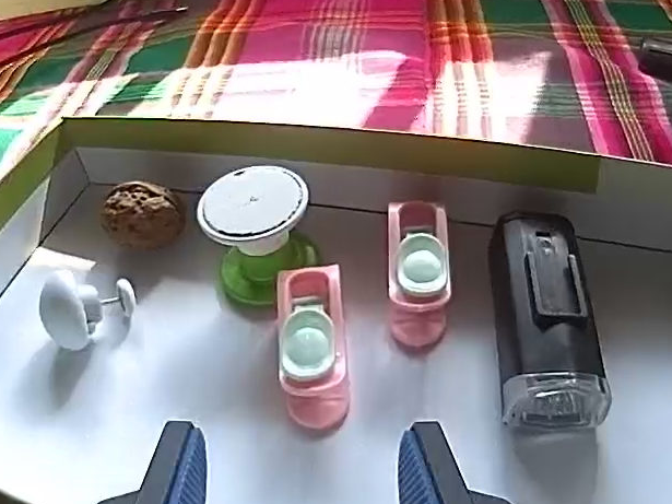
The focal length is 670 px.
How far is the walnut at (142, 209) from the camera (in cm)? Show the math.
Actual size ≈ 2.4 cm
Edge pixels: (142, 182), (142, 249)
Size in the image = 249 - 182 = 67 px
Depth = focal length · actual size / size in the image = 670 · 2.4 / 67 = 24.0 cm
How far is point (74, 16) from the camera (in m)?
0.43
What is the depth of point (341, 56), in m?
0.32
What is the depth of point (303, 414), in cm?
18.1
